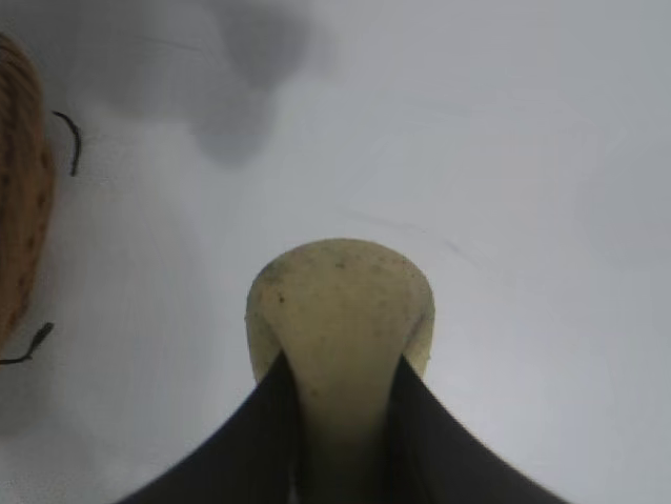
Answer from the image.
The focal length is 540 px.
Judge whether the surface at (82, 356) lies more than 200 mm away from the camera. Return JSON.
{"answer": true}
Checking: how far is the surface at (617, 137) from my camera right now (millimeters)? Return JSON.
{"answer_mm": 334}
does the surface at (375, 25) sit further than 500 mm away from the lens
Return JSON.
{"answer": false}
How far away from the viewer does the surface at (380, 228) sit (millimeters)? Return JSON.
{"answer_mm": 327}
Let me know the depth of the surface at (240, 227). In millimeters, please. Return JSON.
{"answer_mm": 322}
Depth reading at the surface at (458, 249) (millimeters)? Return JSON.
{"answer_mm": 330}
the depth at the surface at (176, 148) (millimeters)? Return JSON.
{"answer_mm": 318}
Please compute the straight-line distance between the surface at (458, 249) and the surface at (380, 228). In millimeters, please. Return JSON.
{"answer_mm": 50}
